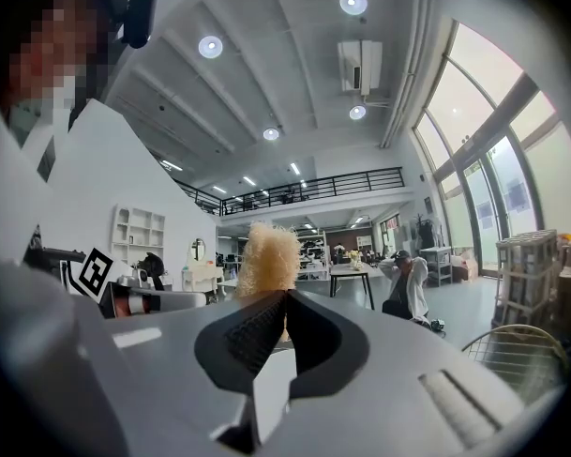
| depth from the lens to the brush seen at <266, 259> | 116 millimeters |
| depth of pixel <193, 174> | 5370 millimeters |
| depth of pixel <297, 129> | 4158 millimeters |
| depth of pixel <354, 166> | 4032 millimeters |
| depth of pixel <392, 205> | 3871 millimeters |
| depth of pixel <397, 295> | 1159 millimeters |
